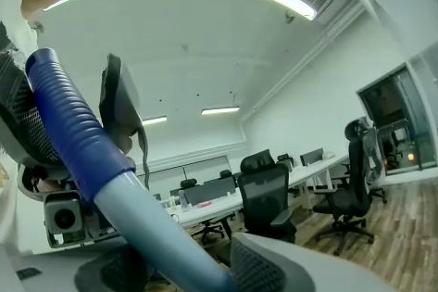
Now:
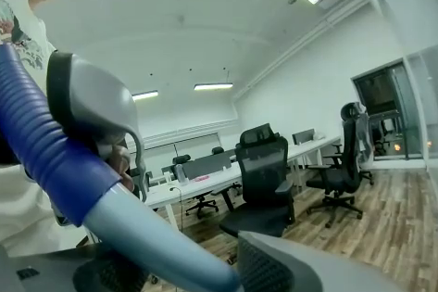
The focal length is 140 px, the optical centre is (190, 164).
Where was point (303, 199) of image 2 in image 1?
[312, 224]
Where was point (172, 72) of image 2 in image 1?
[180, 98]
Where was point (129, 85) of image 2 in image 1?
[139, 110]
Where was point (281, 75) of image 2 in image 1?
[287, 95]
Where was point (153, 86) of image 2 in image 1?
[162, 112]
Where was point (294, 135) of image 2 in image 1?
[302, 156]
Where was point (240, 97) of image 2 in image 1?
[247, 120]
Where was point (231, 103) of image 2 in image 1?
[238, 126]
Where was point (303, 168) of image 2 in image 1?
[313, 189]
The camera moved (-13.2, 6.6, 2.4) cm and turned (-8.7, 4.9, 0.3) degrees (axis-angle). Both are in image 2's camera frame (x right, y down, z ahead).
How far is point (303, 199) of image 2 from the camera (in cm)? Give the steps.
Match in image 1: (312, 224)
Lens distortion: too large to triangulate
Depth by eye: about 208.4 cm
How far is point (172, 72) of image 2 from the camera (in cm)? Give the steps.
Match in image 1: (180, 98)
Lens distortion: too large to triangulate
Depth by eye: about 394.2 cm
